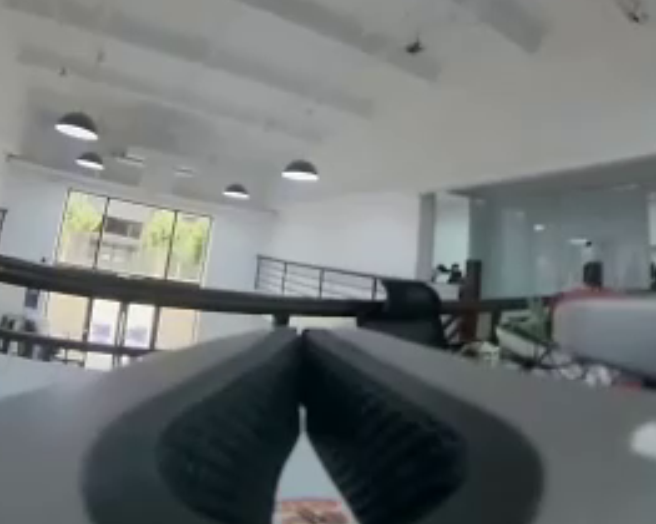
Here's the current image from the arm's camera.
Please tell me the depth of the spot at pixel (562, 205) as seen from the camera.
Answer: 4.82 m.
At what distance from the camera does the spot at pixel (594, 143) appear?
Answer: 3.56 m.
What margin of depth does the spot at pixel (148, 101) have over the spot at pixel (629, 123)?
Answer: 2.08 m.
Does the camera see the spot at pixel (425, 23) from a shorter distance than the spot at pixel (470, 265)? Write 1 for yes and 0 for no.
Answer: 1
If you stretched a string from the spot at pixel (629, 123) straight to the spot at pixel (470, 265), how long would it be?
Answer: 2.33 m.
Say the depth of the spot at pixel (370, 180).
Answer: 5.79 m.
